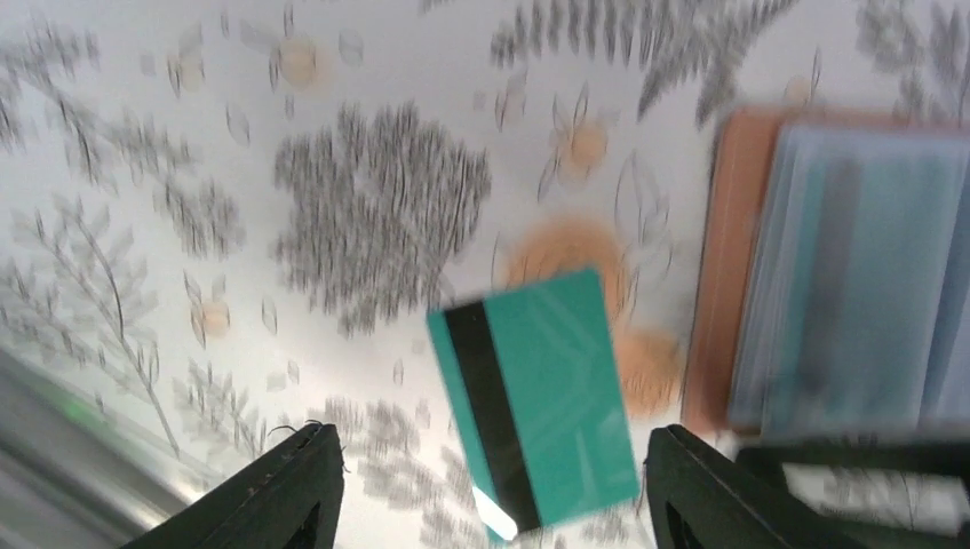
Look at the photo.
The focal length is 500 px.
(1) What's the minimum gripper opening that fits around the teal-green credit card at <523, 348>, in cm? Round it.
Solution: The teal-green credit card at <523, 348> has a width of 5 cm.
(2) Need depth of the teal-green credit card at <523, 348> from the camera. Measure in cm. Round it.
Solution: The camera sees the teal-green credit card at <523, 348> at a depth of 15 cm.
